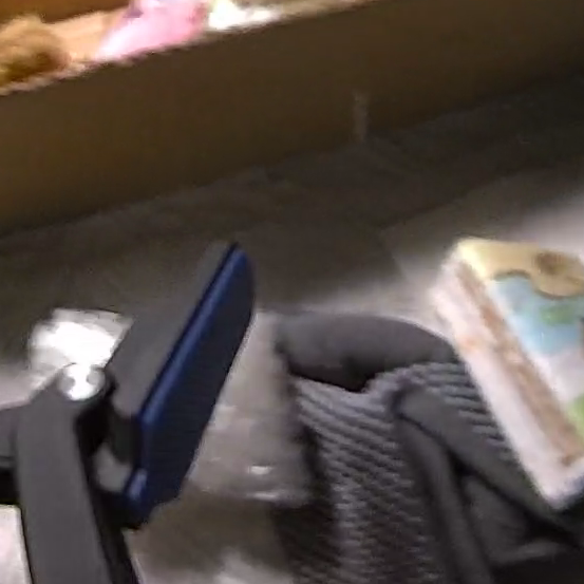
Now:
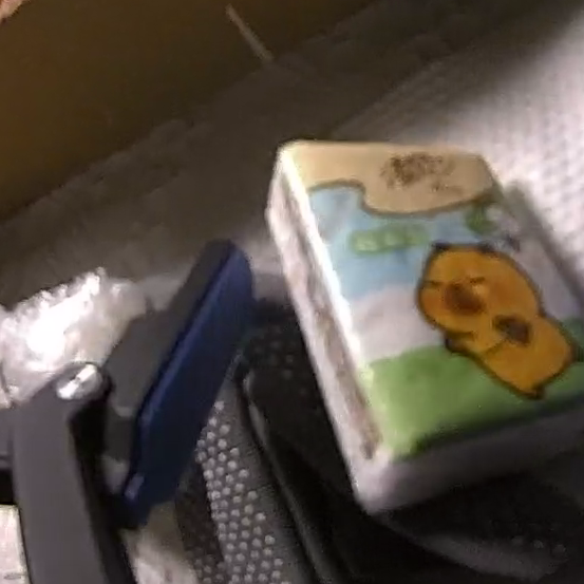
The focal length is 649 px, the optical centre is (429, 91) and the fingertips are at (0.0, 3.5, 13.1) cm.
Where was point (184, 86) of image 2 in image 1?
[284, 145]
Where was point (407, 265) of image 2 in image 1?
[574, 332]
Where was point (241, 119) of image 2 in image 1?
[330, 186]
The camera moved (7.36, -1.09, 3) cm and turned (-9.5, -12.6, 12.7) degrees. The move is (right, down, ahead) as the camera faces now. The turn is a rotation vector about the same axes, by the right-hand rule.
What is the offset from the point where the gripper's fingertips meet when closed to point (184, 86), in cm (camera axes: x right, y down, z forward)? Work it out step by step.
Same point in image 1: (284, 145)
Lens distortion: large, but it mostly cancels out here
Corrected for the turn = (284, 145) rotated by (9.5, 12.6, -12.7) degrees = (432, 52)
Parallax in x = 432 − 184 = 248 px
Pixels from centre = 432 − 429 = 3 px
Depth = (focal length × move right − pixels from centre × move ahead) ÷ parallax = (649 × 7.36 − 3 × 3) ÷ 248 = (4776.64 − 9) ÷ 248 = 4767.64 ÷ 248 = 19.2 cm
Right of the camera ≈ -7.6 cm
Down from the camera ≈ -0.2 cm
From the fingertips = (right, down, depth) − fingertips = (-7.6, -0.2, 19.2) − (0.0, 3.5, 13.1) = (-7.6, -3.7, 6.1) cm
Would the fingertips close on that exact spot? no
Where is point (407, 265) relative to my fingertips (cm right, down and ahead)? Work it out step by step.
Same point in image 1: (574, 332)
Lens distortion: large, but it mostly cancels out here
Corrected for the turn = (574, 332) rotated by (9.5, 12.6, -12.7) degrees = (765, 176)
Parallax in x = 765 − 407 = 358 px
Pixels from centre = 765 − 429 = 336 px
Depth = (focal length × move right − pixels from centre × move ahead) ÷ parallax = (649 × 7.36 − 336 × 3) ÷ 358 = (4776.64 − 1008) ÷ 358 = 3768.64 ÷ 358 = 10.5 cm
Right of the camera = (x − centre x) × depth ÷ focal length = (407 − 429) × 10.5 ÷ 649 = -0.4 cm
Down from the camera = (y − centre y) × depth ÷ focal length = (265 − 91) × 10.5 ÷ 649 = 2.8 cm
From the fingertips = (right, down, depth) − fingertips = (-0.4, 2.8, 10.5) − (0.0, 3.5, 13.1) = (-0.4, -0.7, -2.6) cm
Would the fingertips close on that exact spot? maybe
